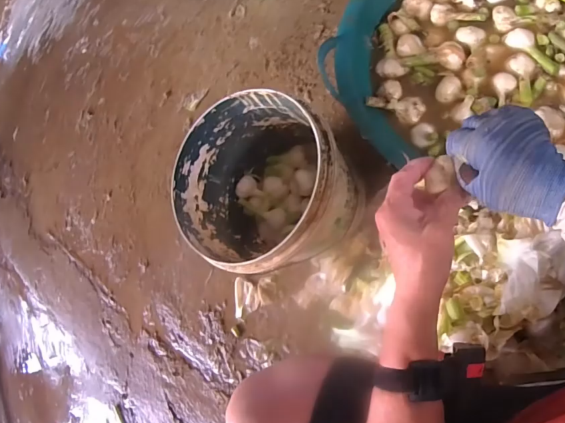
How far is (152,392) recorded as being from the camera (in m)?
0.886

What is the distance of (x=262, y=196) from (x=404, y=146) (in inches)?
10.86

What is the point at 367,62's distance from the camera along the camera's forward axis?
63.6cm

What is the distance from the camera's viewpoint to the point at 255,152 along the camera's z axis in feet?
2.398

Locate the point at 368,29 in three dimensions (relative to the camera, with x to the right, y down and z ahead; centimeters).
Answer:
(12.4, -31.4, 64.1)

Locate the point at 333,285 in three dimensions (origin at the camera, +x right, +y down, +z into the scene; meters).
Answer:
(0.089, 0.129, 0.704)

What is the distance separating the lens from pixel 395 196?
327mm

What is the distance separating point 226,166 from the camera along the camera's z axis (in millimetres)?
708

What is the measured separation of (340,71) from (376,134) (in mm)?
117

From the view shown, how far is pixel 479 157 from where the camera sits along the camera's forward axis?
0.275 m

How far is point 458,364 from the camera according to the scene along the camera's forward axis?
317 mm

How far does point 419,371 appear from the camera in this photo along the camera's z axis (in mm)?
301

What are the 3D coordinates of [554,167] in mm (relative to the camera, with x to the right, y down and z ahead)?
(198, -39, 256)

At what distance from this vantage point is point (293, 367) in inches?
14.60
